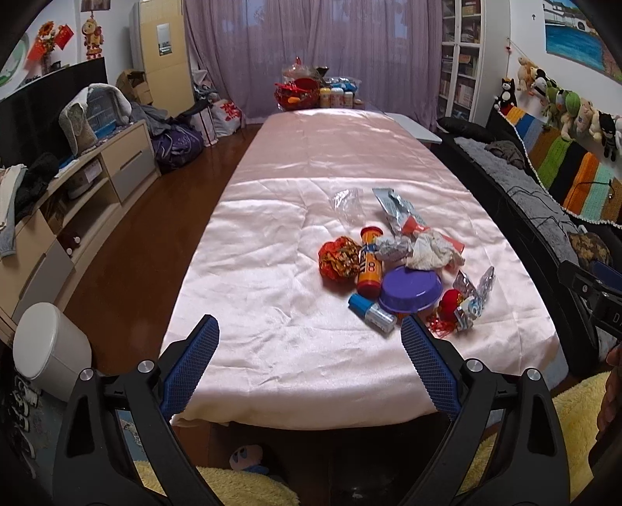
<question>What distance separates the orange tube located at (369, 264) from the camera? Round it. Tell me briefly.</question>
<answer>The orange tube located at (369, 264) has a depth from the camera of 27 cm.</answer>
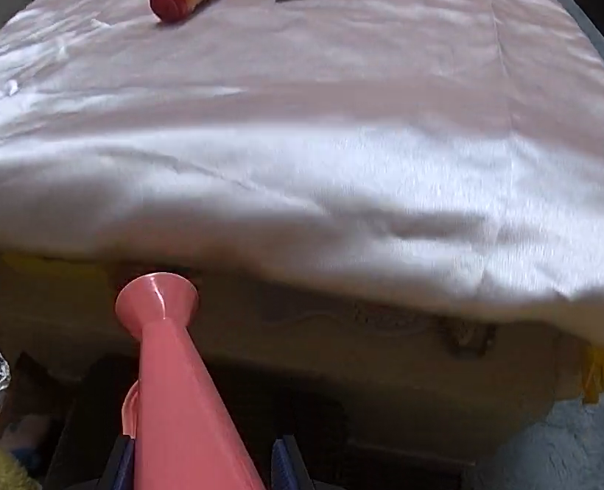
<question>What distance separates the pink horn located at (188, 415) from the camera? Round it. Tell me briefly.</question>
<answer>The pink horn located at (188, 415) has a depth from the camera of 10 cm.</answer>
